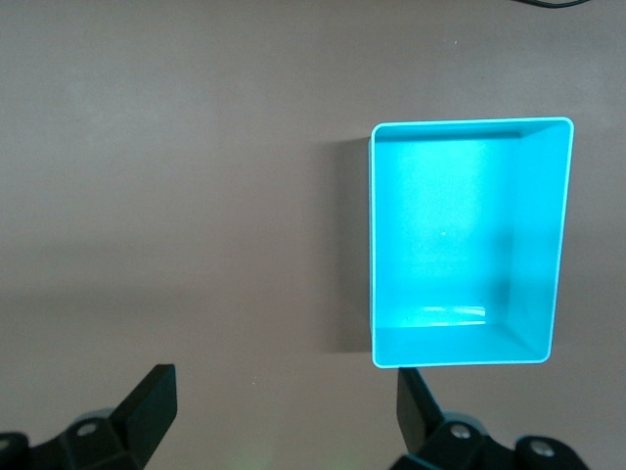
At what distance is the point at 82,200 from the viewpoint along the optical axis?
0.566 metres

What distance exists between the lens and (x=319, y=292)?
0.595 m

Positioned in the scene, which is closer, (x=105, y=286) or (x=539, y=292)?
(x=539, y=292)

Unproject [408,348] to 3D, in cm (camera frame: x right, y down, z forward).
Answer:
(13.7, 16.4, 55.6)

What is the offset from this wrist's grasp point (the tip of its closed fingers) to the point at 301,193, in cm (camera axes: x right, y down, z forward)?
(-0.9, -12.4, 39.8)

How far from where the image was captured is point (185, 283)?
0.593 metres

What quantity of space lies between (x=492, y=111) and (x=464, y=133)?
0.054m

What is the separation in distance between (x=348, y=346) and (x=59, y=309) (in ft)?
1.545

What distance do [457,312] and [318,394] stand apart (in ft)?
0.870

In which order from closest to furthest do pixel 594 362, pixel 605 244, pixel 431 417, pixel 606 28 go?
pixel 431 417
pixel 606 28
pixel 605 244
pixel 594 362

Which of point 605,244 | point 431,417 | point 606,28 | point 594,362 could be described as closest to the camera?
point 431,417

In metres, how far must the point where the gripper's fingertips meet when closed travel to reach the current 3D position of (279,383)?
0.504

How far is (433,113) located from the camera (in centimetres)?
53.6

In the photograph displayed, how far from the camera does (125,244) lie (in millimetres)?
580

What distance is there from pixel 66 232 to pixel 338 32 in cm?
50.1

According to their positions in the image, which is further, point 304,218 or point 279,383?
point 279,383

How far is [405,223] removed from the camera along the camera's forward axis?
56.7 cm

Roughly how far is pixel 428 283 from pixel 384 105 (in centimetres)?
27.5

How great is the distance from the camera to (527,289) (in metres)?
0.548

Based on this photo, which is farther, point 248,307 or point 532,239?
point 248,307

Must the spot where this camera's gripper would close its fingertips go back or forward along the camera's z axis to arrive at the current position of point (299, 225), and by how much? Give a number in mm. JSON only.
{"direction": "forward", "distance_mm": 408}

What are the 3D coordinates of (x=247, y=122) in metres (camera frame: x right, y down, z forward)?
(-0.096, -0.162, 0.541)

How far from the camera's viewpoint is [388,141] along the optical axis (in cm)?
54.2

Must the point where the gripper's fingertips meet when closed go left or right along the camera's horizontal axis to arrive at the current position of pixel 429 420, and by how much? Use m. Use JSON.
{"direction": "right", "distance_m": 0.045}

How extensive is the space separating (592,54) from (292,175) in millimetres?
447

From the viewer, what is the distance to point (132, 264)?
58.8 cm

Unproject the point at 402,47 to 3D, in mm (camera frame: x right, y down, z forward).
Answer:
(120, -260, 517)
